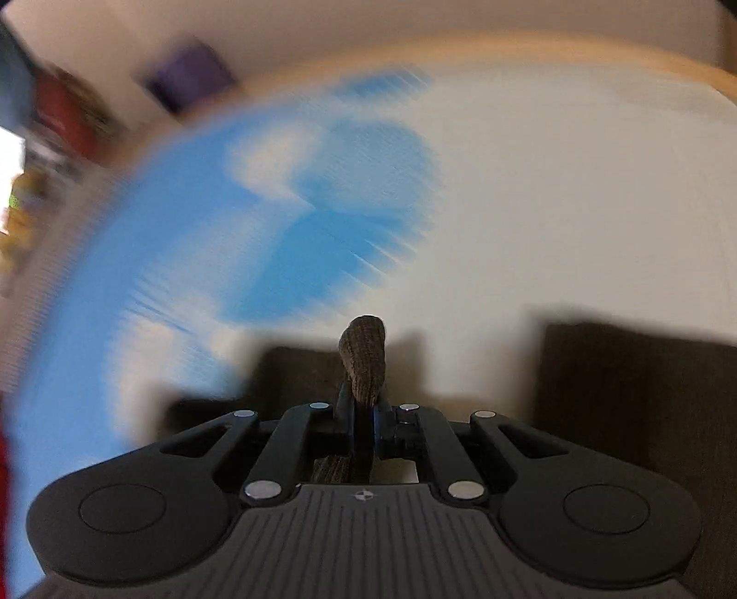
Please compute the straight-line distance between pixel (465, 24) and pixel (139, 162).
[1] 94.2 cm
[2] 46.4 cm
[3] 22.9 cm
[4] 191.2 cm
[1] 94.2 cm

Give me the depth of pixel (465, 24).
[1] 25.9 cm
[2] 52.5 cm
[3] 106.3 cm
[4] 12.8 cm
[2] 52.5 cm

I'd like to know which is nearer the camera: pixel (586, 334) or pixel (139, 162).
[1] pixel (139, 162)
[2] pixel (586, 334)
[2] pixel (586, 334)

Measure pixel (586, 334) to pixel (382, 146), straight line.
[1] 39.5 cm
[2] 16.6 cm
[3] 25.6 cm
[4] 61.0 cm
[3] 25.6 cm

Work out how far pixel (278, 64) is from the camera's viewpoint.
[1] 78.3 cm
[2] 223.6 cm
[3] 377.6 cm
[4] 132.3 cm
[1] 78.3 cm

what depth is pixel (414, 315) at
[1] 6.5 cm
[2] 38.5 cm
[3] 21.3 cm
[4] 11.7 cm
[3] 21.3 cm

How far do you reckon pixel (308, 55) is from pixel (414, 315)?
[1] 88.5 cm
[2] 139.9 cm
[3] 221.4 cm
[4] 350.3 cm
[1] 88.5 cm

